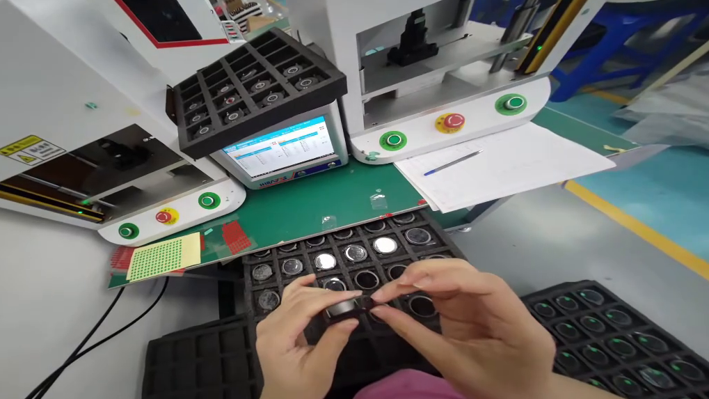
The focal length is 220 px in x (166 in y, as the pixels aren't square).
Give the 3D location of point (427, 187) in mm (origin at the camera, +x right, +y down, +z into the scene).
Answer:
(142, -36, 540)

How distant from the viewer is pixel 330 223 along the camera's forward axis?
498 mm

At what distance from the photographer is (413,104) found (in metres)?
0.568

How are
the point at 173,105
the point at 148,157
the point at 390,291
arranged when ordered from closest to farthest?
the point at 390,291
the point at 173,105
the point at 148,157

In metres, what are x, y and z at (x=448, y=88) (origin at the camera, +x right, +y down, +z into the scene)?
(0.200, -0.340, 0.593)

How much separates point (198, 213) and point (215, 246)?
0.124 meters

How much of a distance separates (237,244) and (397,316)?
0.435m

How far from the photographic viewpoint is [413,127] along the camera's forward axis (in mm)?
557

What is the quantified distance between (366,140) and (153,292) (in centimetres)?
88.3

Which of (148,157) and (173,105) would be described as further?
(148,157)

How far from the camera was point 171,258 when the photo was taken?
0.462m

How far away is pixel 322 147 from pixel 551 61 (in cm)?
45.4

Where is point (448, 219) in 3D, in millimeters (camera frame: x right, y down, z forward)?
(347, 104, 1037)

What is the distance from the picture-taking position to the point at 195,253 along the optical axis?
0.468m

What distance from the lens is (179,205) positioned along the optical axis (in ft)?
1.561

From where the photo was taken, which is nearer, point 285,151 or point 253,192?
point 285,151

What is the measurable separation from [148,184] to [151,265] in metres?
0.297

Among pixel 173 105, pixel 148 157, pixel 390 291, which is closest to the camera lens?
pixel 390 291

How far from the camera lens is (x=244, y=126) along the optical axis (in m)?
0.339

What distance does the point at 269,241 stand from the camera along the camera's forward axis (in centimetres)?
48.3

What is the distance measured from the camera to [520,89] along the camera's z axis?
56.6 centimetres

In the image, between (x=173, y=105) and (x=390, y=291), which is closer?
(x=390, y=291)

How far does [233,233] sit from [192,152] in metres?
0.280
